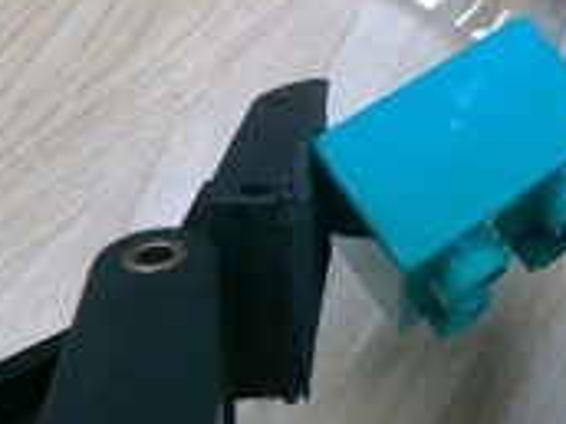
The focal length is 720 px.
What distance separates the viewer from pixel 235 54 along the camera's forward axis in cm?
16.0

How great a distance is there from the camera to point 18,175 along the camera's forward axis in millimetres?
153

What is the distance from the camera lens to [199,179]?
0.15 metres

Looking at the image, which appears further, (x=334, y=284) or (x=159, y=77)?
(x=159, y=77)

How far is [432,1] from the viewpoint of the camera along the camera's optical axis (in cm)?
15.9

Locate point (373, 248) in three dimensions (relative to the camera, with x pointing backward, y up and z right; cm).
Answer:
(-9.0, -0.5, 1.2)

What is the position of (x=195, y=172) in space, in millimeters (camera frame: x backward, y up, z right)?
(-147, 8, -17)

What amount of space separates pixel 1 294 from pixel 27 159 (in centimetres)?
2.9

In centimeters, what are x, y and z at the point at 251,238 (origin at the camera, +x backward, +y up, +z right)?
(-8.0, -0.3, -0.3)

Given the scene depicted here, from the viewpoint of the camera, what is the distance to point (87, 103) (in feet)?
0.52

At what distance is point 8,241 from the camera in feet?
0.48

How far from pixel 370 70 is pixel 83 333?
0.10 meters

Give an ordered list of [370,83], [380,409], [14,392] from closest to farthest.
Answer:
[14,392], [380,409], [370,83]

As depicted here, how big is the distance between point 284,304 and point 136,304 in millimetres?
18

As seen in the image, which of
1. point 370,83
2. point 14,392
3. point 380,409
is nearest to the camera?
point 14,392

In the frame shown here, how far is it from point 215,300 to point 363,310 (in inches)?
2.45

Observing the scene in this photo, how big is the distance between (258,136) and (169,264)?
25 mm

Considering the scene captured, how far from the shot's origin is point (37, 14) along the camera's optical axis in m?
0.17

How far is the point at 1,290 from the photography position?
14.1cm

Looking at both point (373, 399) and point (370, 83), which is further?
point (370, 83)

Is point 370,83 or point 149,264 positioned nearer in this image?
point 149,264

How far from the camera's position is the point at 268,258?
8.1 cm
